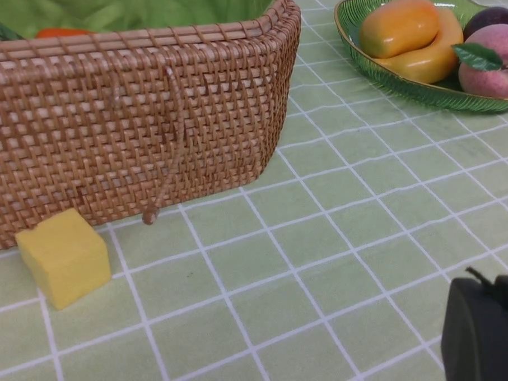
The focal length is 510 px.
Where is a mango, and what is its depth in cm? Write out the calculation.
Location: (400, 27)
Edge pixels: (359, 37), (437, 14)
Span in pixels = sqrt((437 - 359)^2 + (37 - 14)^2) = 81 px
Physical span: about 8.5 cm
Distance from the camera = focal length * physical span / span in pixels = 510 * 8.5 / 81 = 53.5 cm
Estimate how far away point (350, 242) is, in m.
0.361
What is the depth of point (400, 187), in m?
0.419
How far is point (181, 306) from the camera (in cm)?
29.7
